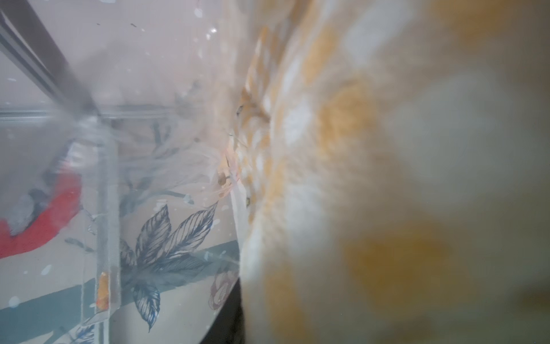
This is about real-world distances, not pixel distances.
distance from the spot at pixel x=60, y=241 to the spot at pixel x=168, y=136 is roughly 39.4 cm
From where the picture was taken, the spot at pixel x=168, y=136 is about 69.3 cm away.
The spot at pixel x=85, y=51 and the spot at pixel x=316, y=297 differ in depth, and the closer of them is the spot at pixel x=316, y=297.
The photo places the spot at pixel x=73, y=83 at a depth of 51.7 cm.
The actual distance between the spot at pixel x=85, y=51 and the spot at pixel x=61, y=154 is close to 30.6 cm.
The distance between the lens and the spot at pixel x=60, y=241 is 52.7 cm.
The distance from the camera to the spot at pixel x=61, y=154 is 57.4 cm.
